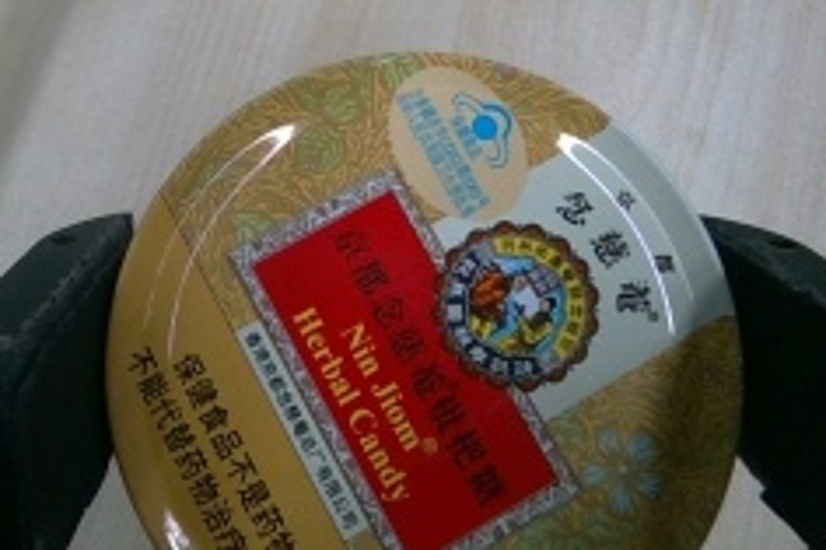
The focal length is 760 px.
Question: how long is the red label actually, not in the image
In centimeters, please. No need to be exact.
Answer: 3 cm.

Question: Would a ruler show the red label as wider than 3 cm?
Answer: Nope.

